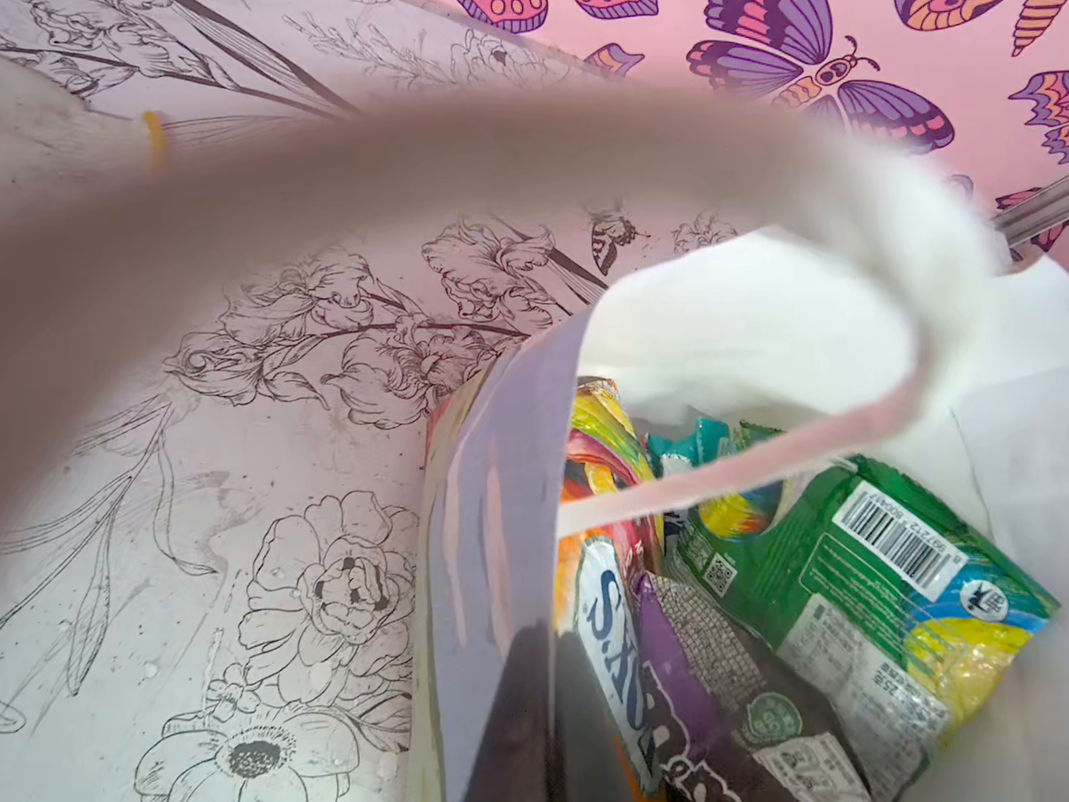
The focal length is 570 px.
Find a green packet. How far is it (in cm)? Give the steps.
Position in the image: (884, 599)
Edges: (789, 664), (934, 495)
Apparent size = √((934 − 789)² + (664 − 495)²) = 223 px
Physical size ≈ 7.4 cm
Depth = focal length × physical size / apparent size = 570 × 7.4 / 223 = 18.9 cm
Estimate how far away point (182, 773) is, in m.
0.274
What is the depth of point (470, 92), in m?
0.489
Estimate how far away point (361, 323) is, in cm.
38.3
